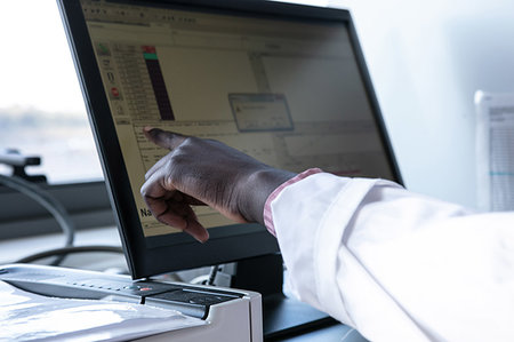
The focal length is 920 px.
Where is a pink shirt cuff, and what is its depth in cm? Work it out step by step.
Position in the image: (276, 195)
Edge pixels: (264, 223), (310, 168)
Apparent size = √((310 − 264)² + (223 − 168)²) = 72 px
Physical size ≈ 8.0 cm
Depth = focal length × physical size / apparent size = 920 × 8.0 / 72 = 102.2 cm
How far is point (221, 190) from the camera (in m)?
1.111
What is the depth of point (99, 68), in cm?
115.5
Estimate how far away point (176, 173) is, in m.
1.122
